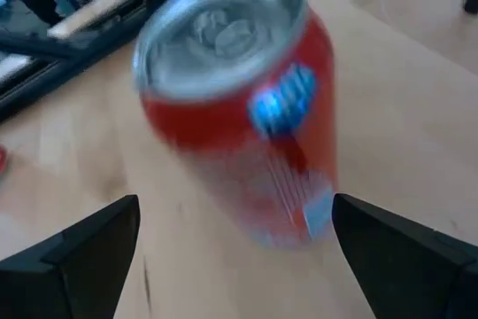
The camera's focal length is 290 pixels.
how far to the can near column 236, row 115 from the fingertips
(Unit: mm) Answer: 40
